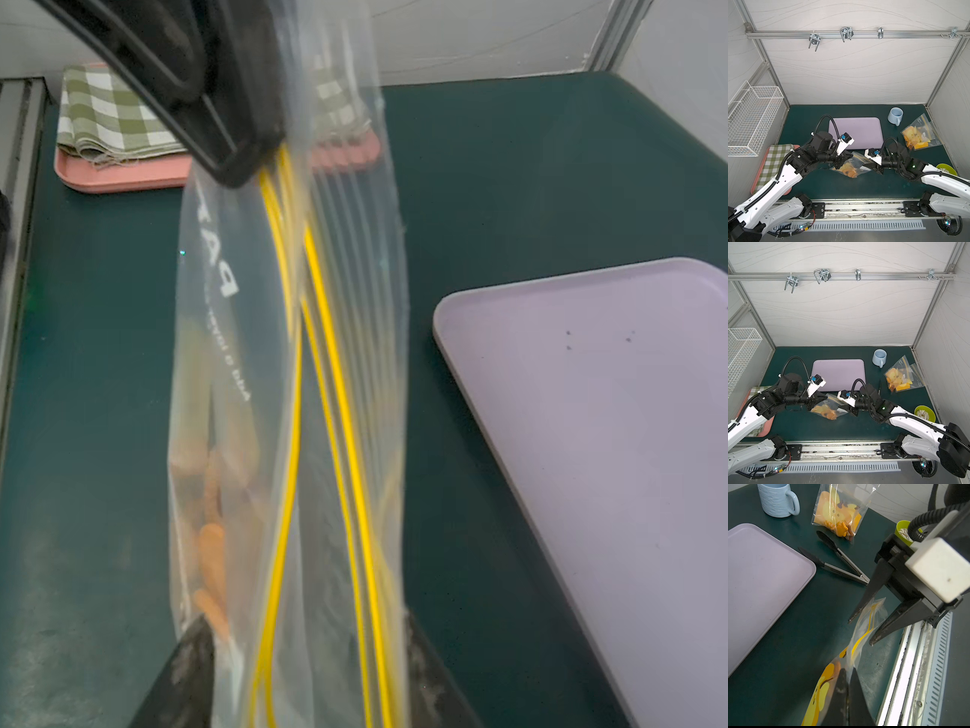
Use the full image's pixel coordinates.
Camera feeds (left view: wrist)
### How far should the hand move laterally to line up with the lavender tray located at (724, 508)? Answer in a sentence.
The lateral offset of the lavender tray located at (724, 508) from the gripper fingertips is 263 millimetres to the right.

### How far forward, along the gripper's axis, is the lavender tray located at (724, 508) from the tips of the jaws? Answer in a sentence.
Along the tool axis, the lavender tray located at (724, 508) sits beyond the tool tip by 181 millimetres.

